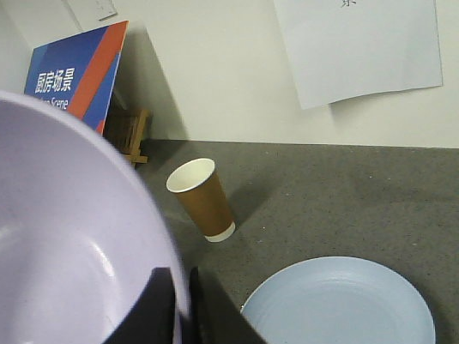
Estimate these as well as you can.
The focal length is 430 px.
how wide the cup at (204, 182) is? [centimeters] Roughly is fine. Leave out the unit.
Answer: 7
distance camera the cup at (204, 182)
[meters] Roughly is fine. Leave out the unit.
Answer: 0.67
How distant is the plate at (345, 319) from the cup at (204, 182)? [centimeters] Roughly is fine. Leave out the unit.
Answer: 28
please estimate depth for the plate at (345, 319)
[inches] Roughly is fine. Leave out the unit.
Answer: 20
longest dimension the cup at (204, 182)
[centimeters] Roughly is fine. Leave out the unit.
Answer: 14
